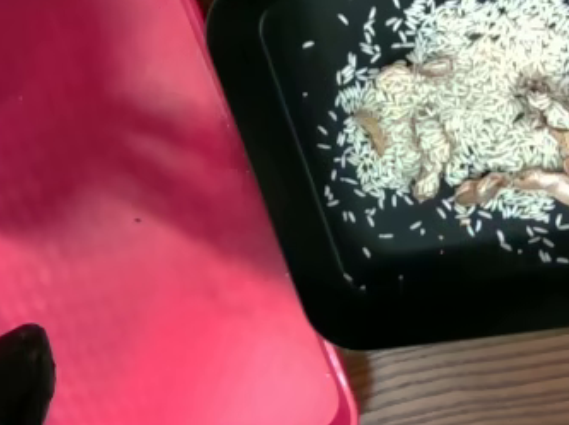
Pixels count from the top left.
- the red plastic tray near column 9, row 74 horizontal side vs hand: left
- the red plastic tray forward offset from the gripper tips along the gripper's pointing direction (mm): 255
